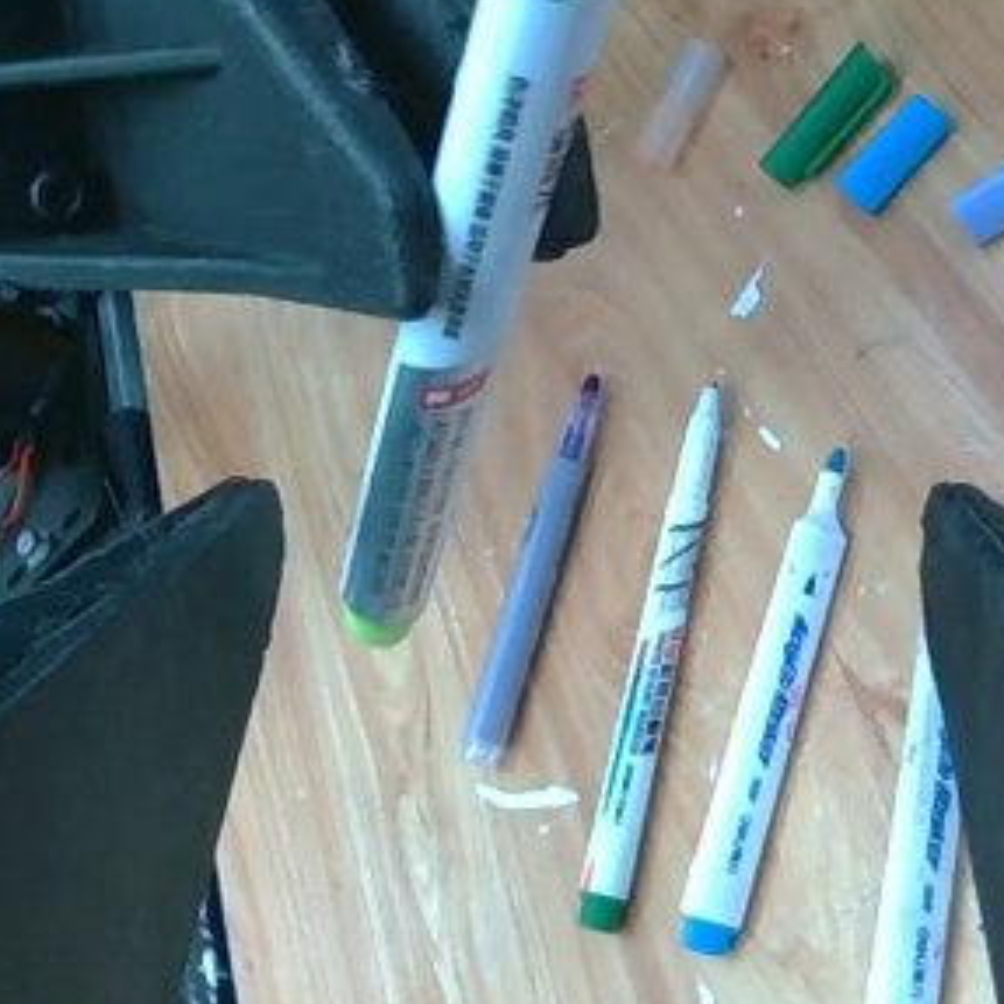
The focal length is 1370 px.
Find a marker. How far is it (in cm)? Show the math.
Pixel: (760, 732)
Edges: (701, 953), (840, 450)
Size in pixels = sqrt((840 - 701)**2 + (953 - 450)**2) = 522 px
True size ~ 11.1 cm
Depth = focal length * true size / size in pixels = 1370 * 11.1 / 522 = 29.1 cm
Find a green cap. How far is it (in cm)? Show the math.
Pixel: (862, 82)
Edges: (775, 180), (879, 62)
Size in pixels = sqrt((879 - 775)**2 + (180 - 62)**2) = 157 px
True size ~ 4.0 cm
Depth = focal length * true size / size in pixels = 1370 * 4.0 / 157 = 34.9 cm
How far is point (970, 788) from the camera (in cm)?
12.9
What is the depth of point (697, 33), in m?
0.41
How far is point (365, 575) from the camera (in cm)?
15.6
